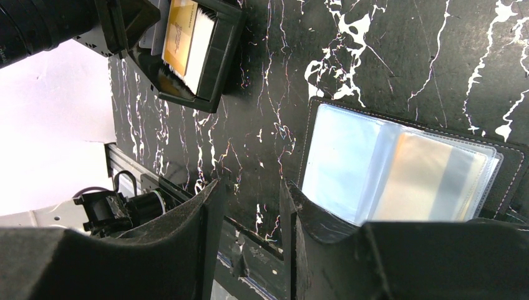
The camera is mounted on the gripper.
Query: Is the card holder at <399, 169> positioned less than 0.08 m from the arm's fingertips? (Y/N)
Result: N
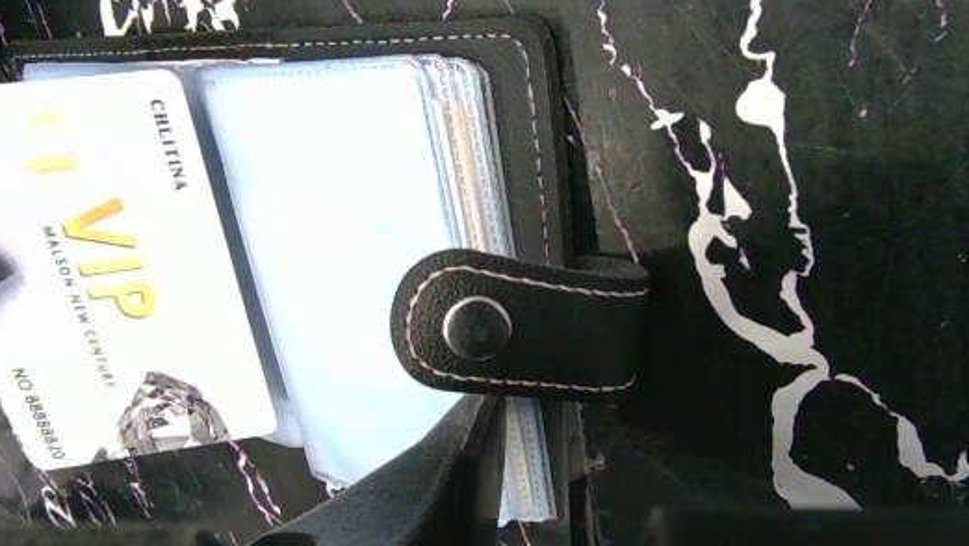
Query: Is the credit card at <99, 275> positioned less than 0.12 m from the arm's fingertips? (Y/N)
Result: Y
